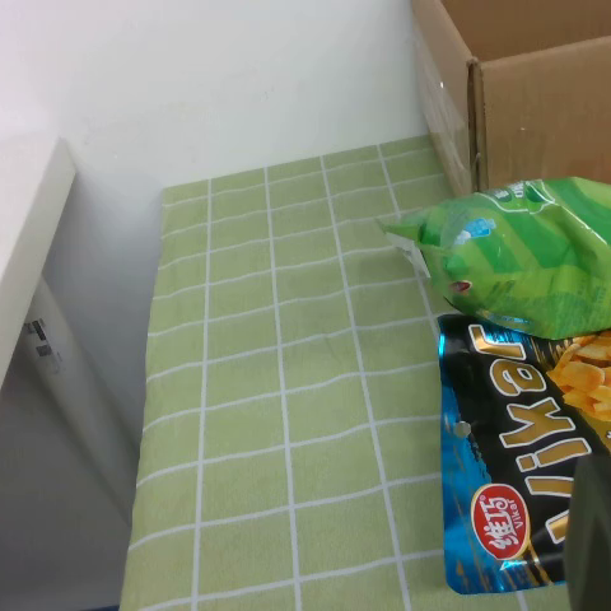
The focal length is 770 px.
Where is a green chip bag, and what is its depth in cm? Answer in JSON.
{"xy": [567, 257], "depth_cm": 33.6}
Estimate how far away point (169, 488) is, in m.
0.403
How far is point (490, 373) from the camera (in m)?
0.354
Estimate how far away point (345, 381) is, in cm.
43.7
